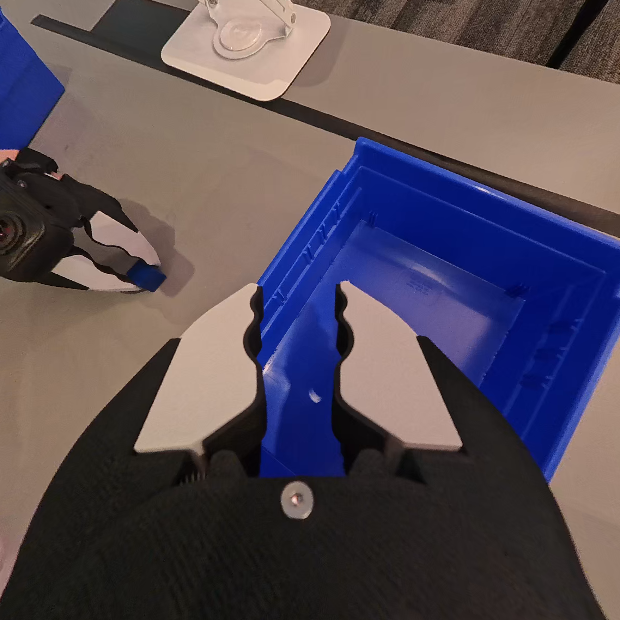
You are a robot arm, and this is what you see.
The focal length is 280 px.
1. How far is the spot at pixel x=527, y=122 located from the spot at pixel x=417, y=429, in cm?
about 41.8 cm
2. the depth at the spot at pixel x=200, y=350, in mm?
about 88 mm
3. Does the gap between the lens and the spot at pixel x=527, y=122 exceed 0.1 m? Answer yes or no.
yes
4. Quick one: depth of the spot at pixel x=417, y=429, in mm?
about 68 mm
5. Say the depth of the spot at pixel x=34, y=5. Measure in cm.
about 48.8 cm
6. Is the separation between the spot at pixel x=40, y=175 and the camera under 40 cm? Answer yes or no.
yes
